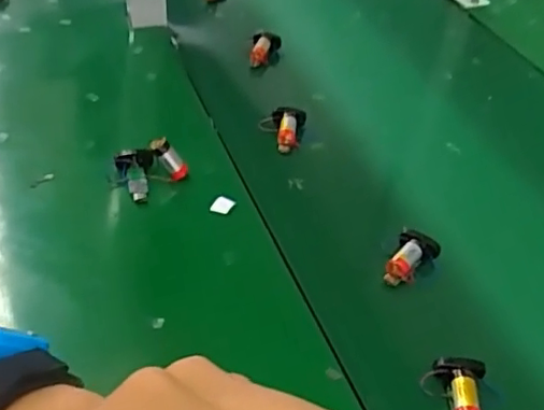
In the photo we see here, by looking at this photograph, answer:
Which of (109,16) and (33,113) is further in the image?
(109,16)

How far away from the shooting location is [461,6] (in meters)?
0.88

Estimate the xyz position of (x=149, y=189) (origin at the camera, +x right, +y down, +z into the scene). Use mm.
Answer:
(-104, -13, 548)

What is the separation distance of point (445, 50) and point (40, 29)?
18.94 inches

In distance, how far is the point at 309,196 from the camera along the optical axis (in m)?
0.59

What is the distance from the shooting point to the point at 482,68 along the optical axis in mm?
760

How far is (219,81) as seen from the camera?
68.8 centimetres

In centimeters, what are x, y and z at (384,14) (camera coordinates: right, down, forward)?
(14.7, -25.0, 85.0)

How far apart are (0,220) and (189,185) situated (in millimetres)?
156

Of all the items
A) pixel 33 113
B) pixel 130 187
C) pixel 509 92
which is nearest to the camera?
pixel 130 187

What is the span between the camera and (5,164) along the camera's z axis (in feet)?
1.76

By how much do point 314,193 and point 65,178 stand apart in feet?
0.72

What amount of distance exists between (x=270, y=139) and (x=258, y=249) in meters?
0.15

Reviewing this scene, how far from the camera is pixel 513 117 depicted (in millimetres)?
703

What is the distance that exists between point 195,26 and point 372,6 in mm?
245

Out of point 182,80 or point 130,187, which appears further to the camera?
point 182,80

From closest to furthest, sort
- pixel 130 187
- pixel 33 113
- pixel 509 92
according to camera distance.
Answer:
pixel 130 187 < pixel 33 113 < pixel 509 92

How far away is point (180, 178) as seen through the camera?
0.56 meters

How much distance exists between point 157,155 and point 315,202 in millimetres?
150

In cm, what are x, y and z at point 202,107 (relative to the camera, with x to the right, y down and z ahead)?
(-7.0, -9.9, 64.9)

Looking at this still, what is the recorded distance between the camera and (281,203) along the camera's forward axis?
0.58 meters

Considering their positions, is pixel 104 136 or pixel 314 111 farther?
pixel 314 111

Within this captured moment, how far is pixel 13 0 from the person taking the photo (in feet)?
2.51
